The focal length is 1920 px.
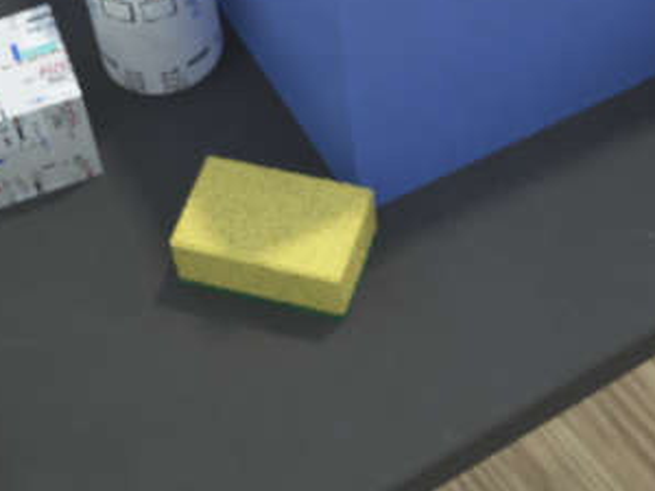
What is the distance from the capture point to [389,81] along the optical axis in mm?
936

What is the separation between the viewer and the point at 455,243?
0.993m

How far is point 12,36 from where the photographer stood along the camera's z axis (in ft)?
3.310

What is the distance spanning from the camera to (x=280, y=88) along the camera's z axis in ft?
3.446
